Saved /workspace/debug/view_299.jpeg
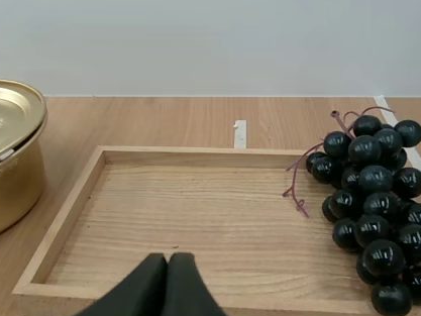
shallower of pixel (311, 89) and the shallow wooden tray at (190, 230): the shallow wooden tray at (190, 230)
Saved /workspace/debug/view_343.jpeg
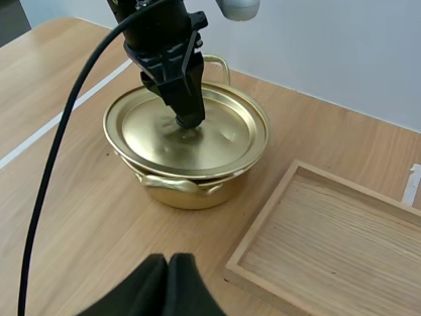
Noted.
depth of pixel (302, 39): 52 centimeters
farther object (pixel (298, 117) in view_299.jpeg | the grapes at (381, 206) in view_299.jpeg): pixel (298, 117) in view_299.jpeg
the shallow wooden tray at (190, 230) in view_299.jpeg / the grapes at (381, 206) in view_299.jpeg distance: 13 centimeters
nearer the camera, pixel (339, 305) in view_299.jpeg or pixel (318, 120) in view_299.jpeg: pixel (339, 305) in view_299.jpeg
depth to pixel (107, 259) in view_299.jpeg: 27 centimeters
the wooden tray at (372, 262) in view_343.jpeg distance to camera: 38 centimeters
